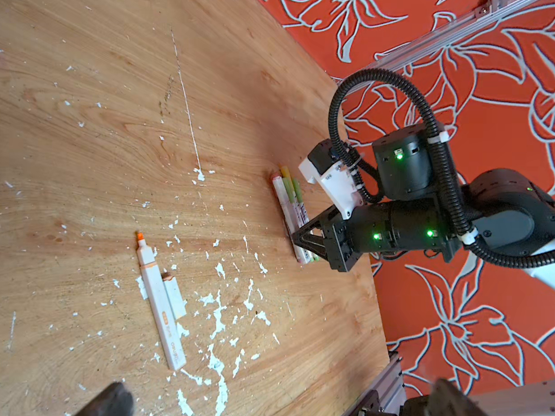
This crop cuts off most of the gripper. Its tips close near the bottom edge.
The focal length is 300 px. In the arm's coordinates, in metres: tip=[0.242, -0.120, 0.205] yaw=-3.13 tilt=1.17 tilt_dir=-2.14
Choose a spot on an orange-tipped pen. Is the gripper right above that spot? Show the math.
Orange-tipped pen: at (158, 305)
Spot straight below the gripper: (41, 383)
Error right in the picture ≈ 0.072 m
Error up in the picture ≈ 0.056 m
Picture right, in the arm's axes = (cos(yaw), sin(yaw)) = (cos(-3.13), sin(-3.13)) = (-1.000, -0.012)
Picture up, in the arm's axes = (-sin(yaw), cos(yaw)) = (0.012, -1.000)
Move = error right * picture right + error up * picture up = 0.072 * (-1.000, -0.012) + 0.056 * (0.012, -1.000) = (-0.071, -0.057) m
Goal = tip + move = (0.242, -0.120) + (-0.071, -0.057) = (0.171, -0.177) m
Length of the move = sqrt((-0.071)^2 + (-0.057)^2) = 0.091 m
Lined up (within 0.02 m)? 0.091 >= 0.02, so no
